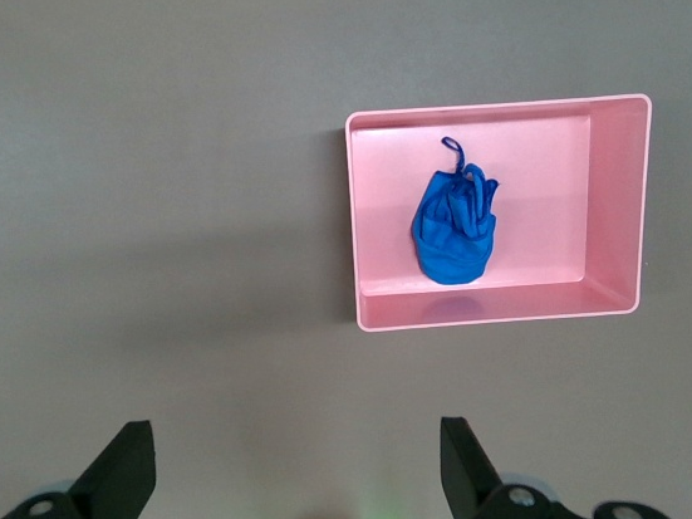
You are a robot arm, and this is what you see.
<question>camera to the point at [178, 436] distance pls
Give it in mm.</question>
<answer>683 millimeters</answer>
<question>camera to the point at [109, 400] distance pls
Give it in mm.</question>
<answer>667 millimeters</answer>
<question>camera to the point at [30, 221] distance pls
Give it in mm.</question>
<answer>608 millimeters</answer>
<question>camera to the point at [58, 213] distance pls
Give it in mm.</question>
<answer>607 millimeters</answer>
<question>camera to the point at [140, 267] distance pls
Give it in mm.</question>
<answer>627 millimeters</answer>
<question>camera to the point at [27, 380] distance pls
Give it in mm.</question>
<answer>657 millimeters</answer>
